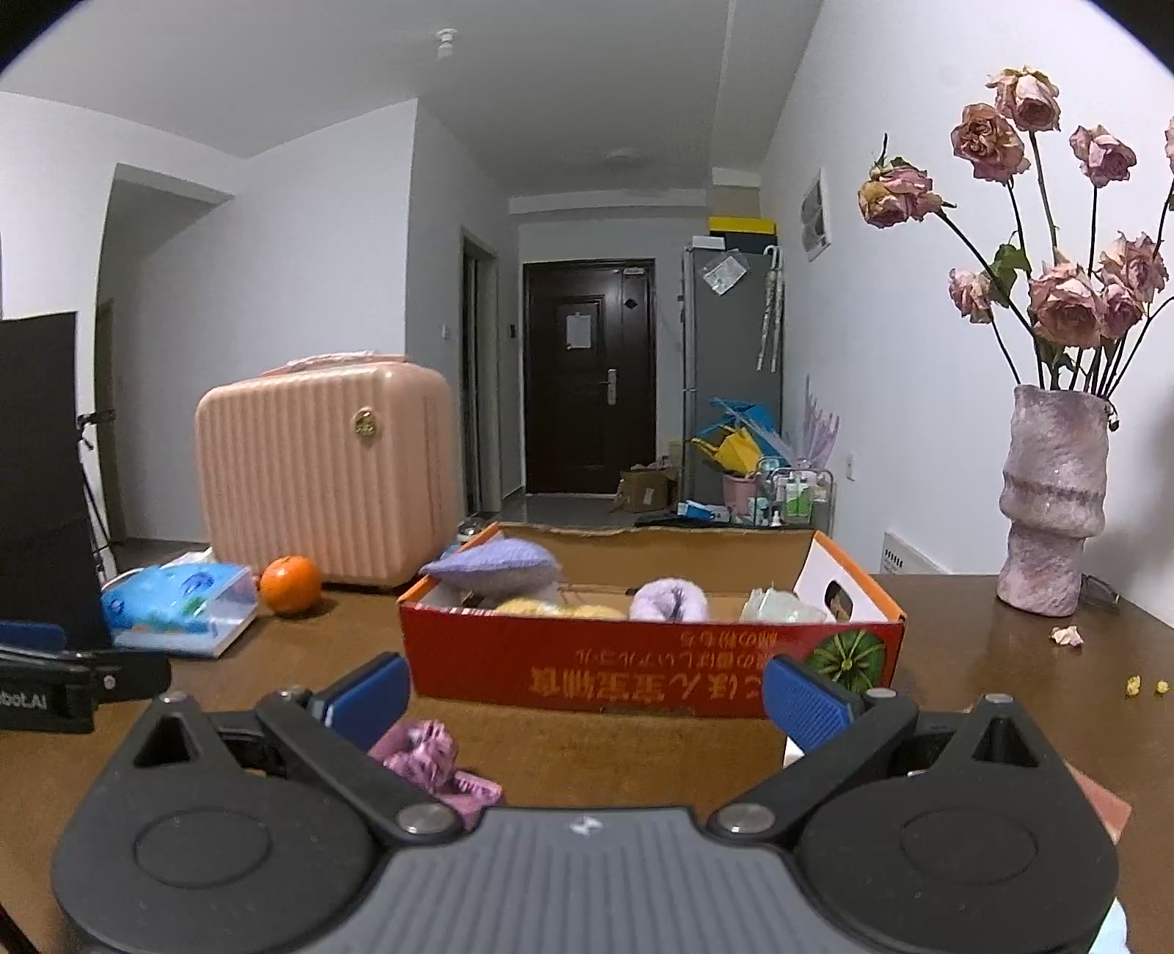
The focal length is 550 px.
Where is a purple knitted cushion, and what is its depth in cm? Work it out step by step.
Position in the image: (499, 568)
Edges: (435, 577), (554, 560)
Apparent size = √((554 − 435)² + (577 − 560)²) = 120 px
Actual size ≈ 8.9 cm
Depth = focal length × actual size ÷ apparent size = 550 × 8.9 ÷ 120 = 40.8 cm
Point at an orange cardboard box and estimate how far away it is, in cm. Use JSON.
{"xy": [470, 654], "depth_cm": 34.3}
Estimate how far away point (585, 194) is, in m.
4.064
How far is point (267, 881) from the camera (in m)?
0.039
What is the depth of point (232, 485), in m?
0.537
